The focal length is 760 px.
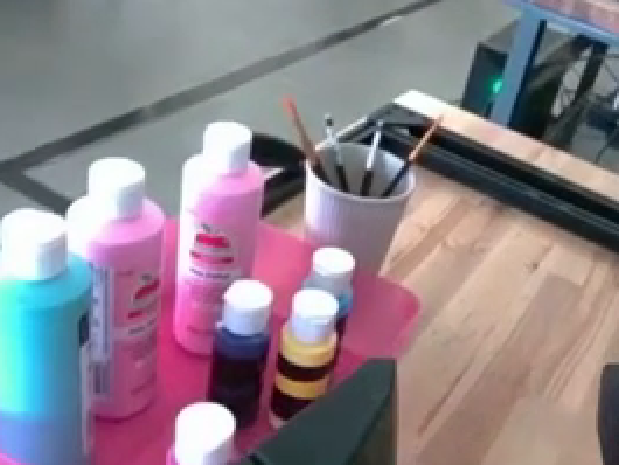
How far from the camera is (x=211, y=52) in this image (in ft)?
10.642

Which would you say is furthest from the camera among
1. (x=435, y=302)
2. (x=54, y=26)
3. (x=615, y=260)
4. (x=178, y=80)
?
(x=54, y=26)

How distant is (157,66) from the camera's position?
3048 mm

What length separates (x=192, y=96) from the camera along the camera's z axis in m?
2.881

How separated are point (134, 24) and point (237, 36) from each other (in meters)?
0.420

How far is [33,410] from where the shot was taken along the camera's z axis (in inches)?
15.52

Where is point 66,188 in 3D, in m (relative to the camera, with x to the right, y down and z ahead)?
(-0.663, -0.119, 2.251)

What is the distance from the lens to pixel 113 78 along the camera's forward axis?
2.908 metres

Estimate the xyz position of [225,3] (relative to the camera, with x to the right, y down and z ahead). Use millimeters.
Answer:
(-381, -1086, 3782)

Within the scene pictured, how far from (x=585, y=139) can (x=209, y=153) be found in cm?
253.9

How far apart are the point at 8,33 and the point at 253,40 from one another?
95.5cm

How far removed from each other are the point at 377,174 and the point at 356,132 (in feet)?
0.779

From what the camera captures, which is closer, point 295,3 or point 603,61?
point 603,61

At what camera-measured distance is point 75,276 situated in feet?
1.243

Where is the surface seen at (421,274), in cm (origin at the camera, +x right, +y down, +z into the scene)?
(10.0, 3.7, 66.1)

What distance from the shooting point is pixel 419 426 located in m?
0.511

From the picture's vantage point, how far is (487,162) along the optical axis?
2.771 feet

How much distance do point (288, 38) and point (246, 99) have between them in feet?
2.335

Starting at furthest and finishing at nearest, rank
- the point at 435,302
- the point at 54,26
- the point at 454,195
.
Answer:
the point at 54,26 > the point at 454,195 > the point at 435,302

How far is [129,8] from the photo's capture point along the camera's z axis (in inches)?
138.43

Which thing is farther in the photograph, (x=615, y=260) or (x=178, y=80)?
(x=178, y=80)

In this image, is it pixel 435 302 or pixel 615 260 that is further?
pixel 615 260

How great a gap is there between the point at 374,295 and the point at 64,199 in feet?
5.940
